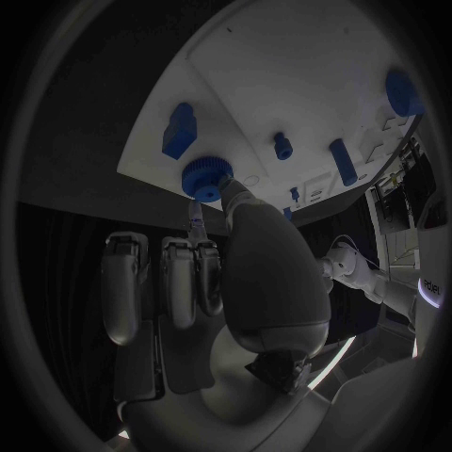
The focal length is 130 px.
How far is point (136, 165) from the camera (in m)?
0.10
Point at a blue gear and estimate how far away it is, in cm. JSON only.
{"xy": [201, 178], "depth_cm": 12.4}
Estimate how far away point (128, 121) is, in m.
0.07
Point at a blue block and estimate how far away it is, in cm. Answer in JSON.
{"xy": [181, 132], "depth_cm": 6.0}
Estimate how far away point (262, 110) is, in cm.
6.6
